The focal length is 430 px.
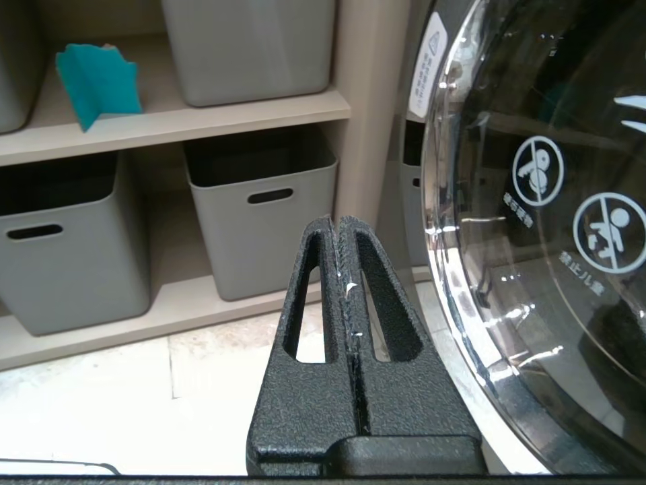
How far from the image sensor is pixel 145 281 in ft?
2.737

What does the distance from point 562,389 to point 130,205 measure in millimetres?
725

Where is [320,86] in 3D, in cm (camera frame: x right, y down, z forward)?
(-0.6, -24.1, 67.7)

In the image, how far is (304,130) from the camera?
90.6 centimetres

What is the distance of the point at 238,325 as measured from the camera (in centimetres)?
88.6

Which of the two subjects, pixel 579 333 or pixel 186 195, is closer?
pixel 579 333

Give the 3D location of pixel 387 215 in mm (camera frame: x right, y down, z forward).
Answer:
(84, -35, 591)

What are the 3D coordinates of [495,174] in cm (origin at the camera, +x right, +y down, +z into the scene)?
(14.8, -5.8, 38.6)

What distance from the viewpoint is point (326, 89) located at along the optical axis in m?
0.692

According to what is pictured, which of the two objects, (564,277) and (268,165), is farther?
(268,165)

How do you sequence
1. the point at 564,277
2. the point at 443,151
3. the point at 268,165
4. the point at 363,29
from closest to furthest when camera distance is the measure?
the point at 564,277
the point at 443,151
the point at 363,29
the point at 268,165

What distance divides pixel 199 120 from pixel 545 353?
0.515 meters

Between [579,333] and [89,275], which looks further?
[89,275]

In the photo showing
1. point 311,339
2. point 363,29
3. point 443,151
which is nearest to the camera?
point 443,151

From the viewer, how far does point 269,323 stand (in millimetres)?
892

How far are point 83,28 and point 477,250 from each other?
864mm

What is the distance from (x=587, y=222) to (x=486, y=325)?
0.151 metres

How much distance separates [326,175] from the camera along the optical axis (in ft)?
2.400

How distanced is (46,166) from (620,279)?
94.8cm

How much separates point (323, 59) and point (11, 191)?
626mm

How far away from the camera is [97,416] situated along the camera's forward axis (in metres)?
0.734

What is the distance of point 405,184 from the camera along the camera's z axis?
0.492m

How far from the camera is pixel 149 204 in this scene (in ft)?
3.439
